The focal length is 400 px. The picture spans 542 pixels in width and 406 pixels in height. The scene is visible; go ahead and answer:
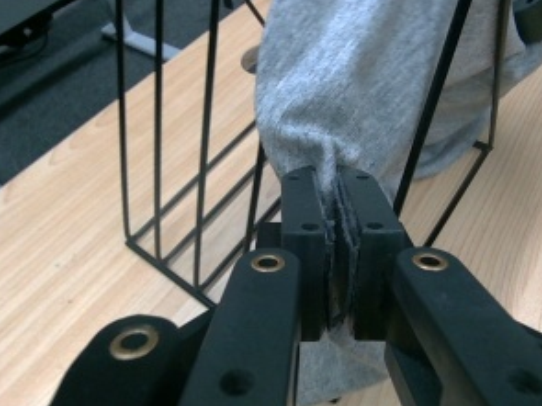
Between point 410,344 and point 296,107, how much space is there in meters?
0.081

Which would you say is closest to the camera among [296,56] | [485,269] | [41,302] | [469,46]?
[296,56]

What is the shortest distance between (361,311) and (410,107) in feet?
0.297

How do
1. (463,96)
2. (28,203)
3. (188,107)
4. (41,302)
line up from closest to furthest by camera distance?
(463,96), (41,302), (28,203), (188,107)

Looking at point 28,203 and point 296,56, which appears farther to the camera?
point 28,203

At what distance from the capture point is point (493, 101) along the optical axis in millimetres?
197

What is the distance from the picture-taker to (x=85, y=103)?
1467 millimetres

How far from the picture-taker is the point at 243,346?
0.185 ft

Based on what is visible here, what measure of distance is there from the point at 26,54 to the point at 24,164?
68.8 cm

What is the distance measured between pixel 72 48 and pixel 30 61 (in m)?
0.173

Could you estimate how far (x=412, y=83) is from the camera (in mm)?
144

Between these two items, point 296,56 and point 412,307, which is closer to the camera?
point 412,307

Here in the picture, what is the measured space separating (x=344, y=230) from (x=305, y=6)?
0.269ft

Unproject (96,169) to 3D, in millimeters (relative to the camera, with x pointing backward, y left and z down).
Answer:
(-313, 133, -25)

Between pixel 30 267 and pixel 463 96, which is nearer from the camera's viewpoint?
pixel 463 96

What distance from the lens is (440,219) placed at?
0.778ft

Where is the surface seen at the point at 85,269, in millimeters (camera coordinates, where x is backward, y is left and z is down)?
(-258, 117, 42)

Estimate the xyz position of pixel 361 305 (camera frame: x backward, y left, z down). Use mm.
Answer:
(-87, -20, 23)

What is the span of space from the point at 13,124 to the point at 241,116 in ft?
4.746

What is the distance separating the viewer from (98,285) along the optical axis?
25.0cm

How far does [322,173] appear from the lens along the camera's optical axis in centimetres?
12.5

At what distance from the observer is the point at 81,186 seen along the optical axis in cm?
30.4

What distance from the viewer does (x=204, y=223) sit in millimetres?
266
